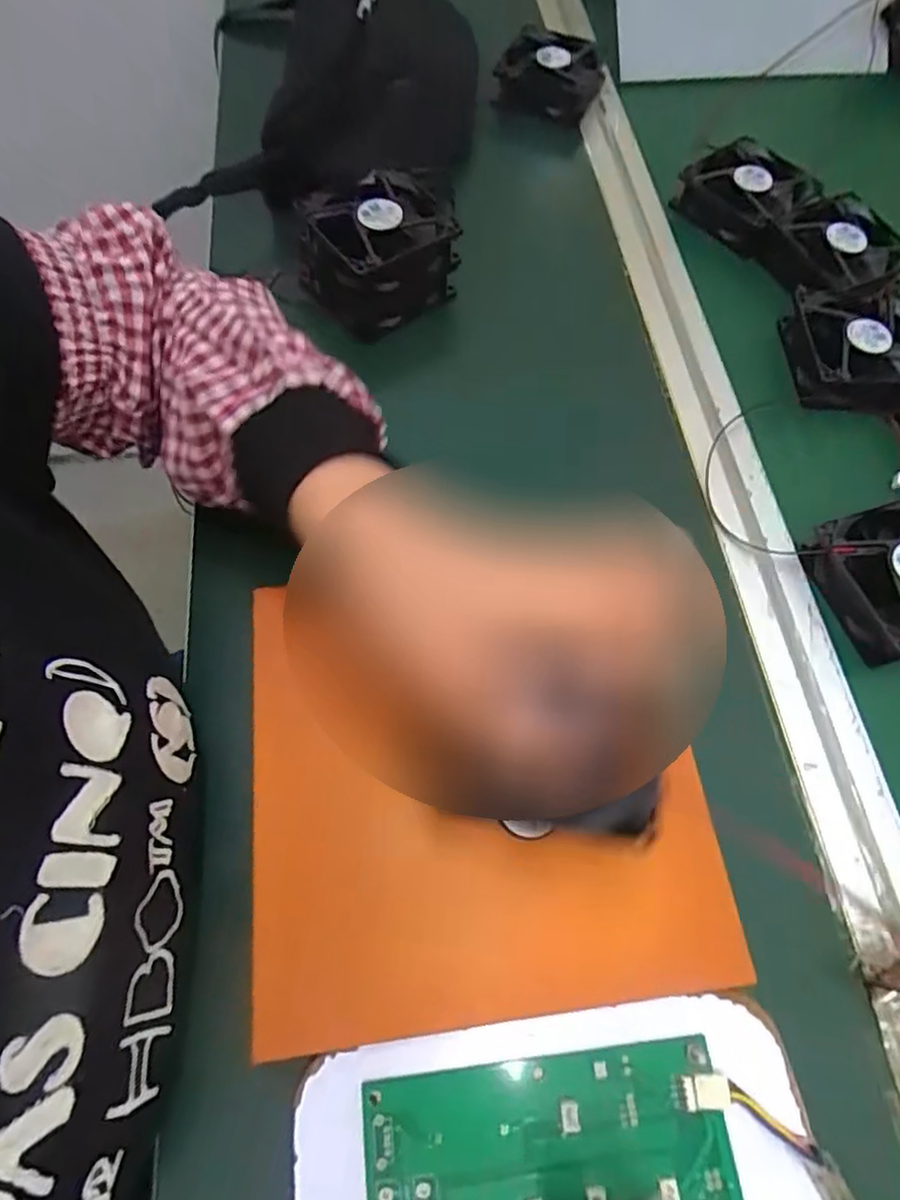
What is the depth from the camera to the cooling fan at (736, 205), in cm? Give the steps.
Edge pixels: (669, 204), (821, 187)
Real span parallel to the image plane ≈ 11.7 cm
Span in the image = √((821 - 669)² + (204 - 187)²) = 153 px
Focal length ≈ 640 px
Distance from the camera = focal length × real span / span in the image = 640 × 11.7 / 153 = 48.9 cm
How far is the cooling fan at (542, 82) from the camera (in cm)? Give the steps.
Edge pixels: (497, 61), (600, 89)
Real span parallel to the image plane ≈ 9.2 cm
Span in the image = √((600 - 497)² + (89 - 61)²) = 107 px
Distance from the camera = focal length × real span / span in the image = 640 × 9.2 / 107 = 55.0 cm
